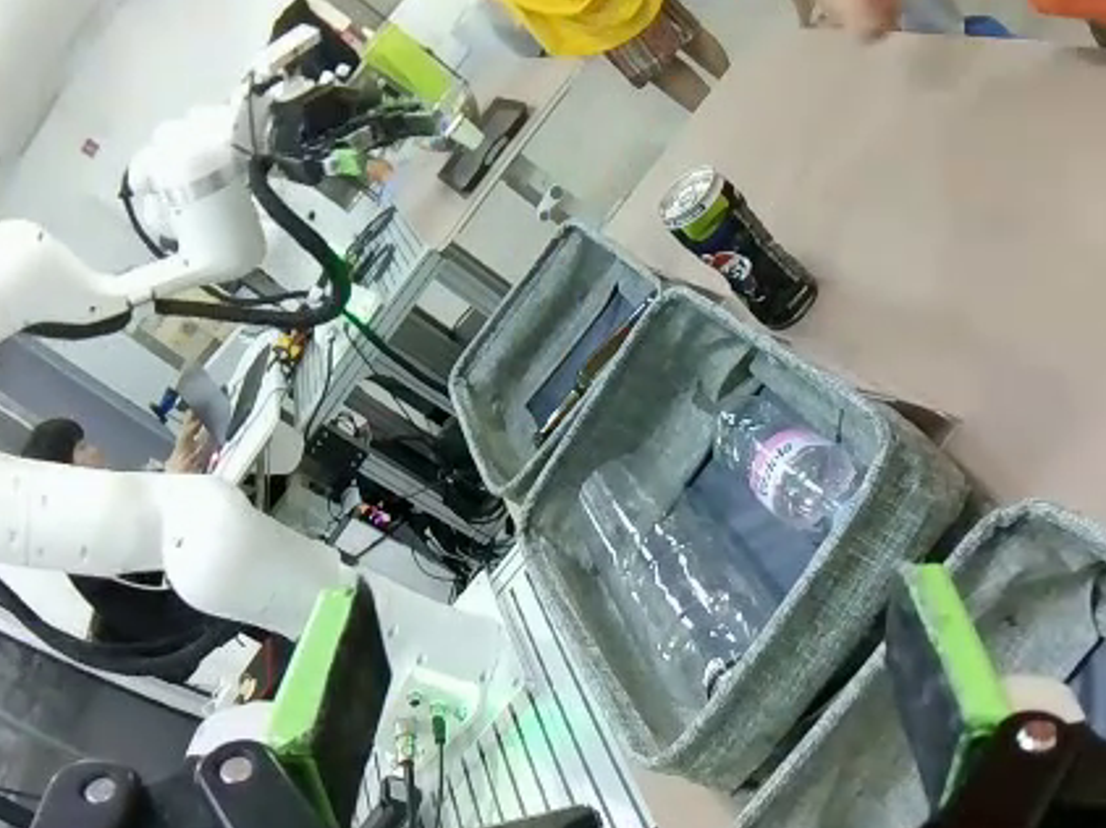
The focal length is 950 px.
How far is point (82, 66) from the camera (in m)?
4.525
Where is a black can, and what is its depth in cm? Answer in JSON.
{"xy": [703, 210], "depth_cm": 67.2}
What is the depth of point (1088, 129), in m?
0.572
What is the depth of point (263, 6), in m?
4.951
